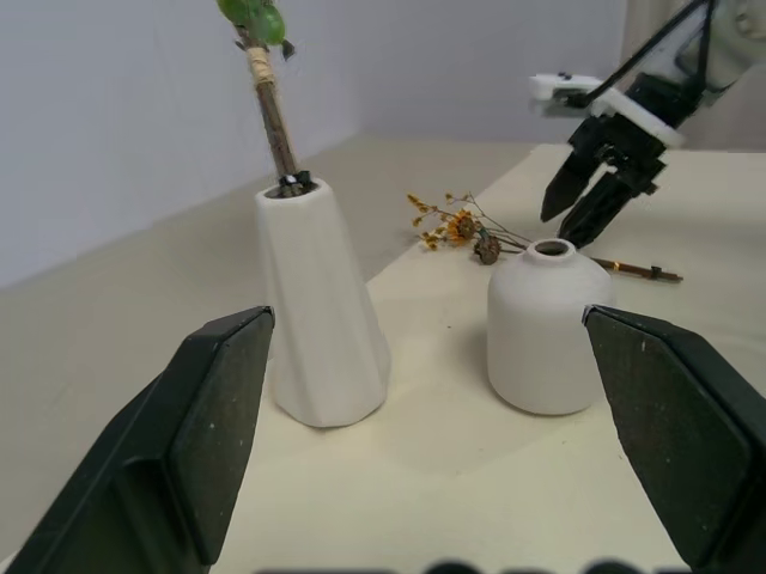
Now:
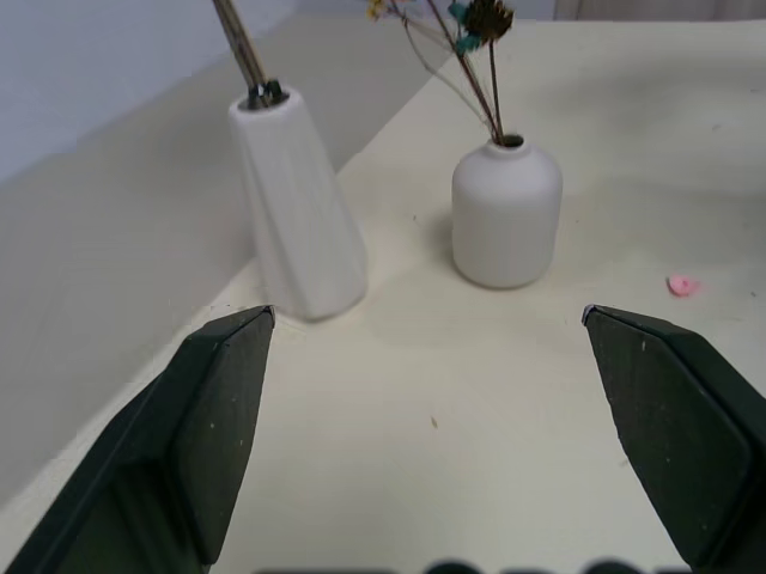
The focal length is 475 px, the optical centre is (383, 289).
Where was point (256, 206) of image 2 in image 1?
[272, 295]
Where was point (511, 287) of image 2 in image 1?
[552, 414]
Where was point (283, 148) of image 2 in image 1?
[304, 237]
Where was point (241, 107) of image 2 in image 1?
[268, 195]
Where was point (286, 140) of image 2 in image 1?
[309, 229]
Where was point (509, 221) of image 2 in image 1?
[549, 335]
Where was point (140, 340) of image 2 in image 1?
hidden
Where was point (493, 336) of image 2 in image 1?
[528, 471]
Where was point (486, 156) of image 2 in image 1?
[525, 261]
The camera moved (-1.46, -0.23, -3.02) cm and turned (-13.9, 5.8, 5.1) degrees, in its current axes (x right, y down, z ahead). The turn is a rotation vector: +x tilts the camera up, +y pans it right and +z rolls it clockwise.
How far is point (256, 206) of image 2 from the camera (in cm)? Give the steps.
In image 1: (272, 295)
Lens distortion: small
Corrected for the turn = (272, 295) rotated by (13.9, -5.8, -5.1) degrees = (212, 189)
Shift in x = 212 - 256 = -44 px
Pixels from centre = 212 - 383 = -171 px
Depth = (focal length * move right - pixels from centre * move ahead) / shift = (475 * (-1.46) - (-171) * (-3.02)) / (-44) = (-693.5 - 516.42) / (-44) = -1209.92 / (-44) = 27.5 cm
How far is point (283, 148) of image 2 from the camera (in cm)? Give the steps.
In image 1: (304, 237)
Lens distortion: small
Corrected for the turn = (304, 237) rotated by (13.9, -5.8, -5.1) degrees = (237, 122)
Shift in x = 237 - 283 = -46 px
Pixels from centre = 237 - 383 = -146 px
Depth = (focal length * move right - pixels from centre * move ahead) / shift = (475 * (-1.46) - (-146) * (-3.02)) / (-46) = (-693.5 - 440.92) / (-46) = -1134.42 / (-46) = 24.7 cm
